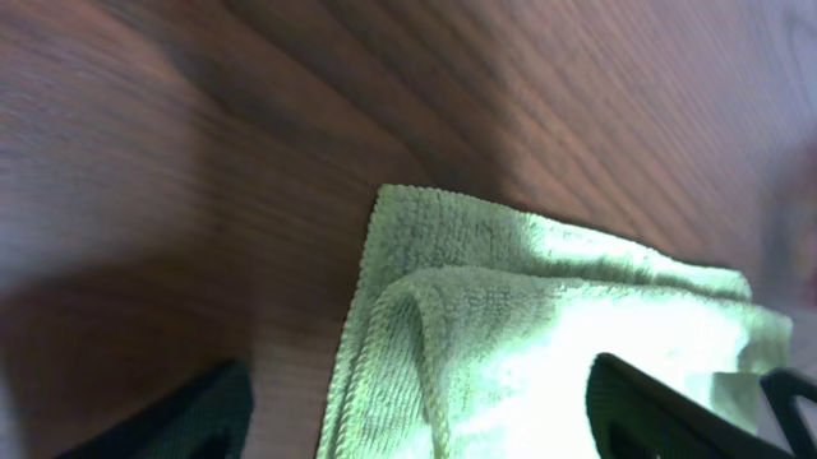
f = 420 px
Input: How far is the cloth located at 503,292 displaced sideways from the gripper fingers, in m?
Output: right: 0.028 m
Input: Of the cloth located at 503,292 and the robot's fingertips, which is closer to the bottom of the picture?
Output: the robot's fingertips
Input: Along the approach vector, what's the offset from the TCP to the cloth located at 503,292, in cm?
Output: 3.0 cm
